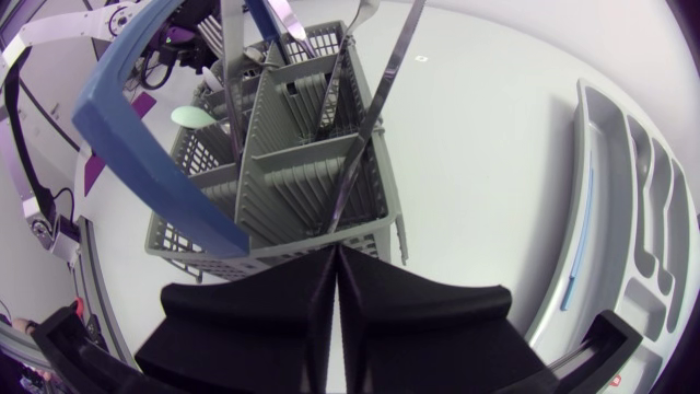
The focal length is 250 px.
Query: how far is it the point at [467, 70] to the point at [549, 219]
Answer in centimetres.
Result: approx. 24.4 cm
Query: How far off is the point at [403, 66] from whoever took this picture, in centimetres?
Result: approx. 34.1 cm
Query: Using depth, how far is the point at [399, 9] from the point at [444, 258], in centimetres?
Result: approx. 55.7 cm
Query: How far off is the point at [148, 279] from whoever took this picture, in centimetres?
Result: approx. 24.0 cm
